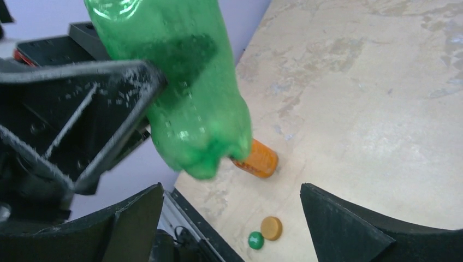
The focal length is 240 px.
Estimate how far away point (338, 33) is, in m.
0.51
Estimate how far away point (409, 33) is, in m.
0.40
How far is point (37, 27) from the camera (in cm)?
49.8
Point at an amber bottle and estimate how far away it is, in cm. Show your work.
Pixel: (256, 158)
Edge pixels: (249, 172), (266, 146)
Size in pixels = √((266 - 249)² + (172 - 146)²) = 31 px
True size ≈ 6.1 cm
Distance from the camera = focal length · true size / size in pixels = 240 · 6.1 / 31 = 47.2 cm
